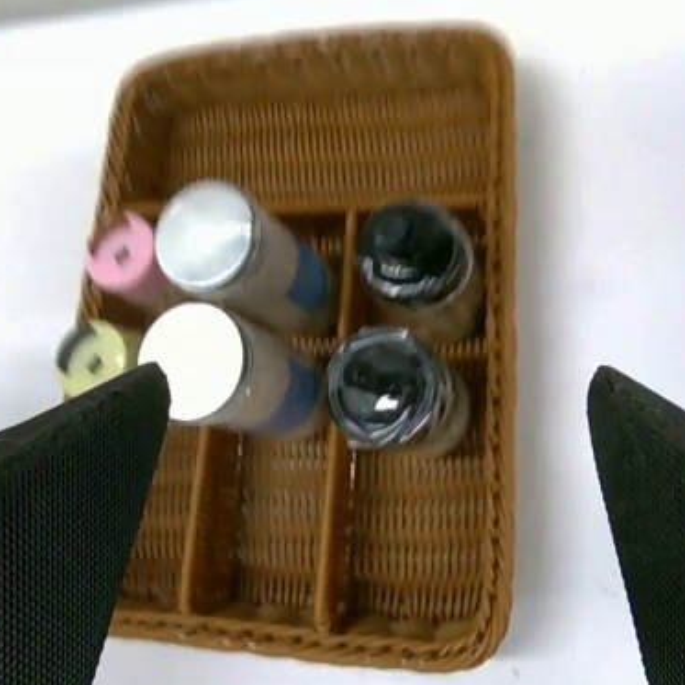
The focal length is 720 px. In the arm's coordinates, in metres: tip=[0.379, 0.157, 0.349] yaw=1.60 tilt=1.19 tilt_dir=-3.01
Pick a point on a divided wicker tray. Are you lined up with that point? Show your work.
Divided wicker tray: at (274, 568)
Spot straight below the gripper: (530, 474)
Error right in the picture: about -0.167 m
Error up in the picture: about -0.058 m
Picture right, in the arm's axes = (cos(yaw), sin(yaw)) = (cos(1.60), sin(1.60)) = (-0.029, 1.000)
Picture up, in the arm's axes = (-sin(yaw), cos(yaw)) = (-1.000, -0.029)
Move = error right * picture right + error up * picture up = -0.167 * (-0.029, 1.000) + (-0.058) * (-1.000, -0.029) = (0.063, -0.165) m
New position = tip + move = (0.379, 0.157) + (0.063, -0.165) = (0.442, -0.008) m
Length of the move = sqrt(0.063^2 + (-0.165)^2) = 0.177 m
Lined up (within 0.02 m)? 0.177 >= 0.02, so no
